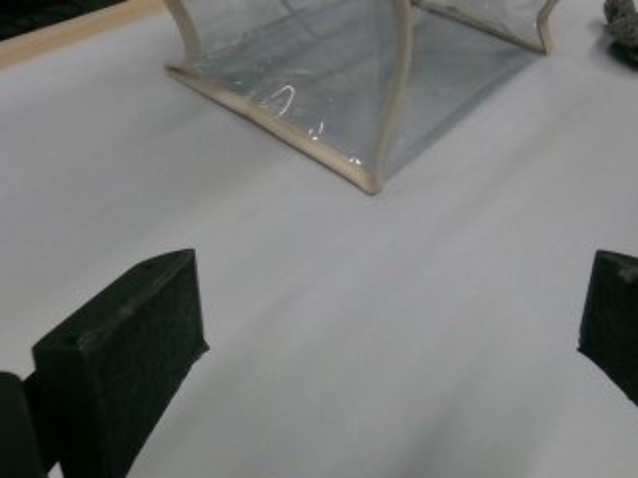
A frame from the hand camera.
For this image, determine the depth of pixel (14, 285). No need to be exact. ~22 cm
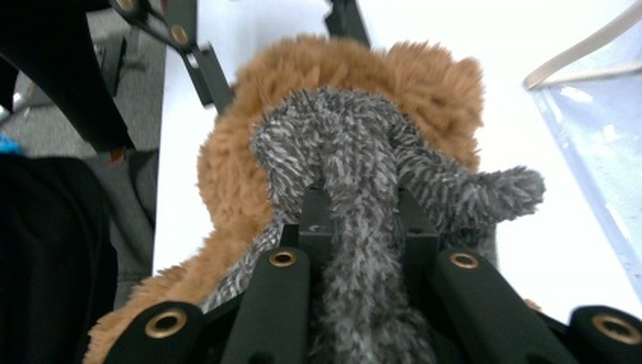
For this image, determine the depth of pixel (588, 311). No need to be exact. ~6 cm
